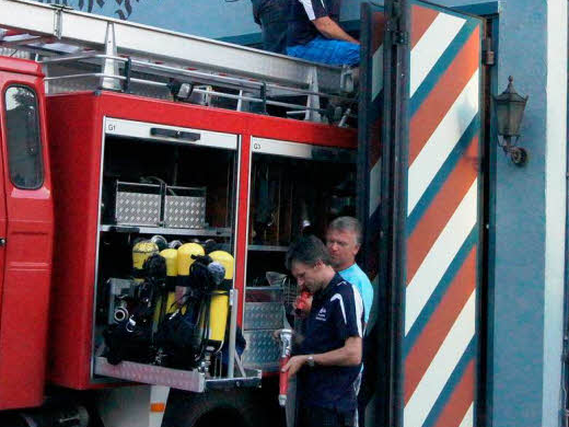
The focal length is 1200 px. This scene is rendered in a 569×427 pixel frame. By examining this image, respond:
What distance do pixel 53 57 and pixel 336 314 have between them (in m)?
2.42

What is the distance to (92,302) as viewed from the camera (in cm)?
624

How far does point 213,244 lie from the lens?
6.86 meters

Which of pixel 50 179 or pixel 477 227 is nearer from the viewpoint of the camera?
pixel 50 179

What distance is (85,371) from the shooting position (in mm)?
6236

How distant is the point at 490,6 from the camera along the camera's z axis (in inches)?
316

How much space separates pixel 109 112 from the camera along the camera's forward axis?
627 centimetres

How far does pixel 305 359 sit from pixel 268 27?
3.50m

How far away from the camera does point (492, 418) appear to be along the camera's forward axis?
779cm

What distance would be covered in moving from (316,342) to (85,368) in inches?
47.2

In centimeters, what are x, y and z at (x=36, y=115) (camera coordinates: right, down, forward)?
(-130, -51, 628)

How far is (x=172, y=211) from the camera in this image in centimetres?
676

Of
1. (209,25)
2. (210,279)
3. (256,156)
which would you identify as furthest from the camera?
(209,25)

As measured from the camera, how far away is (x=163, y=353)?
6.25 meters

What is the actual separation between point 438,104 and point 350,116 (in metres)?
0.67

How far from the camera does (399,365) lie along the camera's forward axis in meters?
7.19

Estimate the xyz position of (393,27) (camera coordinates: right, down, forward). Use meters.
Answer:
(0.67, -1.13, 7.32)

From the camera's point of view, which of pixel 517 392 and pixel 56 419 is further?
pixel 517 392

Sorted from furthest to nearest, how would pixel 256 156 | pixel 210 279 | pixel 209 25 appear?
pixel 209 25 → pixel 256 156 → pixel 210 279

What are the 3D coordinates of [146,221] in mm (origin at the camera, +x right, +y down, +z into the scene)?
(-759, 45, 6605)

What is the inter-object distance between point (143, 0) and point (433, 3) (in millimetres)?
3689

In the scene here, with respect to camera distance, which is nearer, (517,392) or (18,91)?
(18,91)

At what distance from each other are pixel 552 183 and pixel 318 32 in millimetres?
2056
